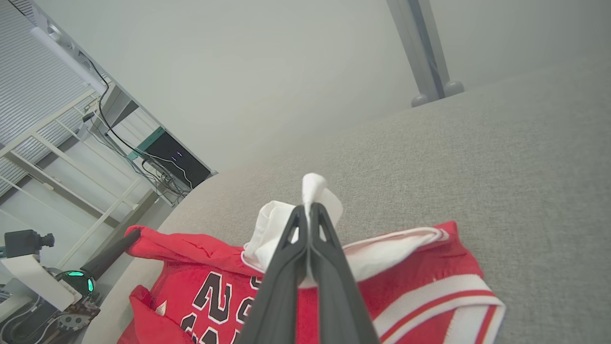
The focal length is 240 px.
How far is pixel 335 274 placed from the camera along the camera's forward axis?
6.8 cm

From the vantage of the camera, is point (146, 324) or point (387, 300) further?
point (146, 324)

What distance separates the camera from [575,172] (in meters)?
0.150

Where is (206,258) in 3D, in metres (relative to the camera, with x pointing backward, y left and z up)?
(-0.291, 0.125, -0.107)

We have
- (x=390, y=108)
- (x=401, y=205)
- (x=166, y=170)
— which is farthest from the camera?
(x=166, y=170)

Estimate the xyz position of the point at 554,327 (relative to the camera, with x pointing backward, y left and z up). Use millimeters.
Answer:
(-105, -122, -76)

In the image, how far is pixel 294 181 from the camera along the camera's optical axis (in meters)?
0.354

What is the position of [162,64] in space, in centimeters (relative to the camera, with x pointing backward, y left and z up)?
(-82.5, 48.3, 36.3)

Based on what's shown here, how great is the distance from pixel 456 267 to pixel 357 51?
55.1 cm

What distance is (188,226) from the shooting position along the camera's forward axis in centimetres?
50.5

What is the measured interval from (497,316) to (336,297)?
12.0 cm

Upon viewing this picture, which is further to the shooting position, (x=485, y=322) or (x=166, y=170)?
(x=166, y=170)

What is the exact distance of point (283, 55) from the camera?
2.136 feet

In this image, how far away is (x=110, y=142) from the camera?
137.7 centimetres

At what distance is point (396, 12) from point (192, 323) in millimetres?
632

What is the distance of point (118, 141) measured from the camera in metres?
1.393

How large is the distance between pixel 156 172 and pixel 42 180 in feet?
2.625

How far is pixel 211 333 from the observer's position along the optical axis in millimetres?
226

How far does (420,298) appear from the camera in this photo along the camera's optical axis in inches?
5.65

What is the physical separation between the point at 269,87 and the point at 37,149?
196.5 cm

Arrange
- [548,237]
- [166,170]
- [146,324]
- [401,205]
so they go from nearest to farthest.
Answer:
[548,237], [401,205], [146,324], [166,170]

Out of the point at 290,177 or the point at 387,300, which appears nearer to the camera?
the point at 387,300

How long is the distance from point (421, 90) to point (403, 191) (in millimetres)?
457
